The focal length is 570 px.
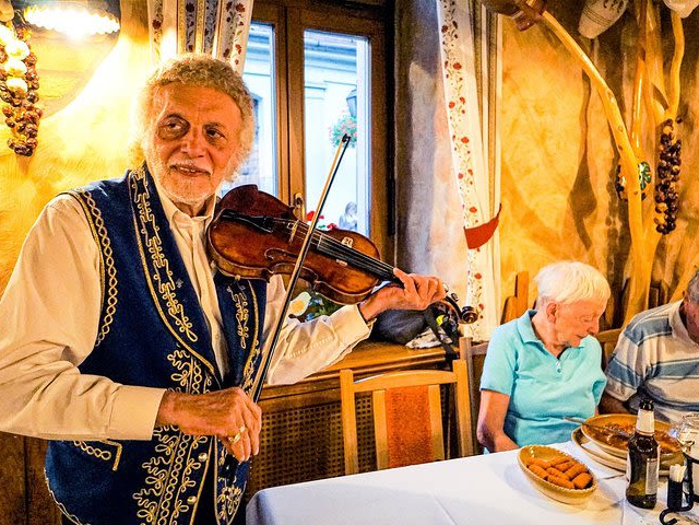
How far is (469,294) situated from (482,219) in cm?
36

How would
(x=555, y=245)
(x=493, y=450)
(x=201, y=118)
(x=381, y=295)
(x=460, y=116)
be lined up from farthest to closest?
(x=555, y=245), (x=460, y=116), (x=493, y=450), (x=381, y=295), (x=201, y=118)

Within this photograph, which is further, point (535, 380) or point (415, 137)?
point (415, 137)

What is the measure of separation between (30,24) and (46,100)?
0.83 ft

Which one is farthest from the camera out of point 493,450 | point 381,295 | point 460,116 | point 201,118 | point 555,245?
point 555,245

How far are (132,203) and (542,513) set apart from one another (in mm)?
1205

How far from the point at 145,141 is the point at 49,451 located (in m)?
0.74

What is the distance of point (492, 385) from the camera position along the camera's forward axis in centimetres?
196

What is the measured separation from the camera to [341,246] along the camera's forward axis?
1.59 metres

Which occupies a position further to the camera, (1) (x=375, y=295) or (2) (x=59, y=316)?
(1) (x=375, y=295)

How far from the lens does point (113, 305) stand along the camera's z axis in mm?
1175

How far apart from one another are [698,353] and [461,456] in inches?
36.2

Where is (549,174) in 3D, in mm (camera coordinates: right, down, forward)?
(1082, -475, 3024)

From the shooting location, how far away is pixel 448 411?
270cm

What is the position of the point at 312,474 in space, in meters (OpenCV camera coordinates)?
(-0.16, 0.94, 2.53)

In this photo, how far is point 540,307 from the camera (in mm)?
2046

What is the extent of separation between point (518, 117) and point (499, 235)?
618mm

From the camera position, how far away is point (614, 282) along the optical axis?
10.8ft

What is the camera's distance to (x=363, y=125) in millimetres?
2950

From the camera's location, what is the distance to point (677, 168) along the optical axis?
2801 millimetres

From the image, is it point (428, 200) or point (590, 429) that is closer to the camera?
point (590, 429)

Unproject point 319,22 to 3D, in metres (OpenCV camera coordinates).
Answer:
(-0.14, -1.16, 2.74)

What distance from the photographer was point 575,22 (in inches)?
119
